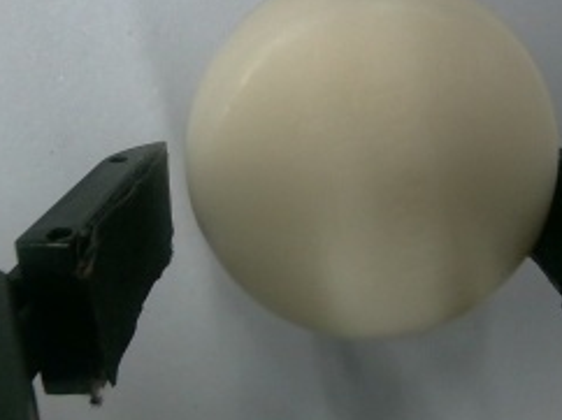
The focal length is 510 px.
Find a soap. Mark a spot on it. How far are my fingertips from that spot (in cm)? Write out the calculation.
Where the fingertips would meet: pixel (338, 182), depth ≈ 11.2 cm
Soap: pixel (372, 138), depth ≈ 8.1 cm
Ahead = object depth - fingertip depth = 8.1 - 11.2 = -3.1 cm
Right of the fingertips ≈ 0.3 cm
Down from the fingertips ≈ -0.9 cm
Distance = √(ahead² + right² + down²) = √((-3.1)² + 0.3² + (-0.9)²) = 3.2 cm
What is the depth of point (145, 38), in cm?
11.2
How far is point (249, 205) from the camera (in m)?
0.084
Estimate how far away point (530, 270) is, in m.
0.132
